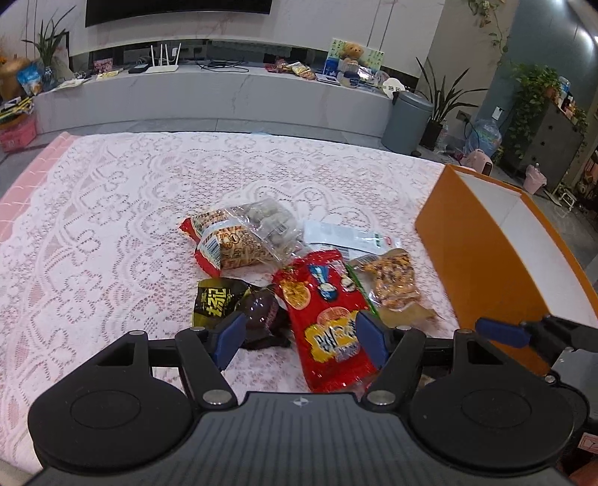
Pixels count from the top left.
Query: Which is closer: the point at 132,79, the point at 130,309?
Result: point at 130,309
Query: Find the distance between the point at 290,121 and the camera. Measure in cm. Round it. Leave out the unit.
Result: 161
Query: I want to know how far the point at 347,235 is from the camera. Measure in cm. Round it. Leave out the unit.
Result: 35
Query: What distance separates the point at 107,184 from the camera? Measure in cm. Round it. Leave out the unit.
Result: 35
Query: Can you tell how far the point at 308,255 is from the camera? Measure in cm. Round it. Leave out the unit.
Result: 25
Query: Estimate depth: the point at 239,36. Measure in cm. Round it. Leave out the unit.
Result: 134
